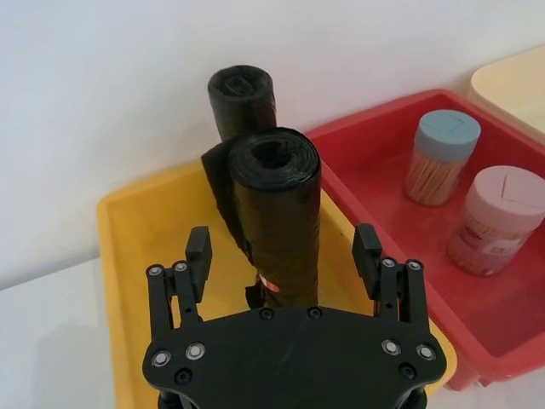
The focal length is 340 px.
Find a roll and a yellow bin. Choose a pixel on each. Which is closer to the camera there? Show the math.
Roll: at (275, 166), depth ≈ 16.1 cm
Yellow bin: at (146, 219), depth ≈ 32.6 cm
Compare the depths: 16.1 < 32.6
Closer to the camera: roll
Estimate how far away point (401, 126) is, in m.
0.371
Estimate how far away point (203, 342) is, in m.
0.108
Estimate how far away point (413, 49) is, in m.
0.330
